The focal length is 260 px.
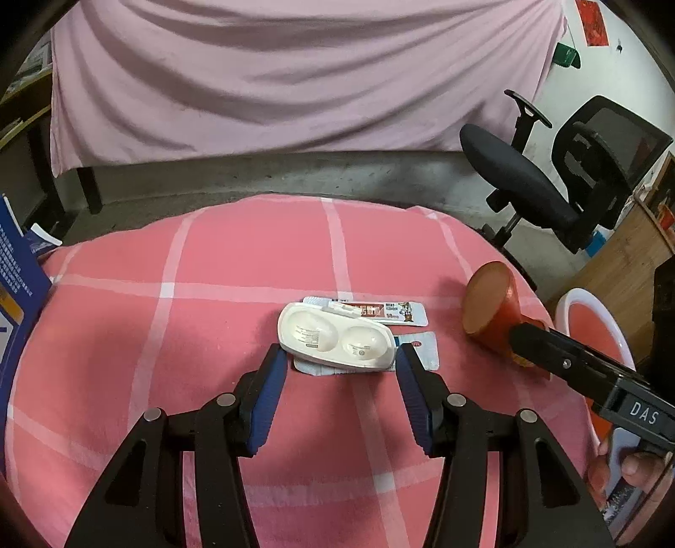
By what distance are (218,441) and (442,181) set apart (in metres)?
1.24

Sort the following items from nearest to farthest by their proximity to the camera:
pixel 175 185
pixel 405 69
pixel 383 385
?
pixel 383 385 < pixel 405 69 < pixel 175 185

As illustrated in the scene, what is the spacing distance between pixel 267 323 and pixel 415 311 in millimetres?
86

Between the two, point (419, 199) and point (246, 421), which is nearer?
point (246, 421)

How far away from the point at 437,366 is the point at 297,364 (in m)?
0.08

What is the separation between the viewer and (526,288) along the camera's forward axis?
0.21 m

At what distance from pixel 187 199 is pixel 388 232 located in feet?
3.20

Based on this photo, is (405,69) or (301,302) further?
(405,69)

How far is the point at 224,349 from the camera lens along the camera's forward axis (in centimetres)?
11.2

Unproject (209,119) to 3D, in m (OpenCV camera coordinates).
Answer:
(-0.397, -0.510, 0.606)

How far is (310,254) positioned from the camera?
0.523 feet

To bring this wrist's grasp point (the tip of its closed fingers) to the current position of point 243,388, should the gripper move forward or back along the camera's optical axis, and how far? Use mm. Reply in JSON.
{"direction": "back", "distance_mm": 49}

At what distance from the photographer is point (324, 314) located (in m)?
0.13

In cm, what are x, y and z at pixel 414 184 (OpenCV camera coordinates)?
(33.9, -44.7, 106.3)

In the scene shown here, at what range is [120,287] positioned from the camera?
112mm

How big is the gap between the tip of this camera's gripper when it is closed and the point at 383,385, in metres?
0.03

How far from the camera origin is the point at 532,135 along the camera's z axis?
842mm

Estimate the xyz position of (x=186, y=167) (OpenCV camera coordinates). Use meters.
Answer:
(-0.575, -0.442, 0.780)

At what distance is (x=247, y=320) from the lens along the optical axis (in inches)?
4.93

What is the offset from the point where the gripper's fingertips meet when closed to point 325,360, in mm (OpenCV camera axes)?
(-6, 0, -16)

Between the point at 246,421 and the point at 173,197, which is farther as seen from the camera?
the point at 173,197

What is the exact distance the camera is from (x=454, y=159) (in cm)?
96.6

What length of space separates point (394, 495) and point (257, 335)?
9.9 centimetres

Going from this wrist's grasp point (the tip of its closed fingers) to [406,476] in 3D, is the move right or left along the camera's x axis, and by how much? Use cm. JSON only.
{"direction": "right", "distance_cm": 3.0}

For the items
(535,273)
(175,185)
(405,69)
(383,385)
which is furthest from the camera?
(535,273)

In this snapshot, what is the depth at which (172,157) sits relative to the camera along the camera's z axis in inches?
25.43

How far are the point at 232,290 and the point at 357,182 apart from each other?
995mm
